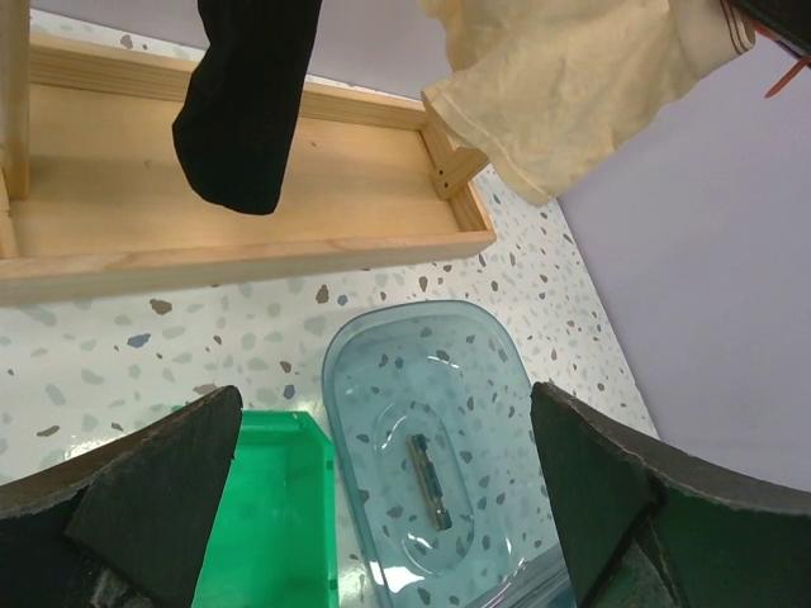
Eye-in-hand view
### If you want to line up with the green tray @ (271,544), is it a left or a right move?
Left.

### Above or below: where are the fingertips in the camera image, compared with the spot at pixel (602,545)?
Above.

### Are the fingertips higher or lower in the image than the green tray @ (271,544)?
Higher.

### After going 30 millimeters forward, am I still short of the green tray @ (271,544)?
Yes.

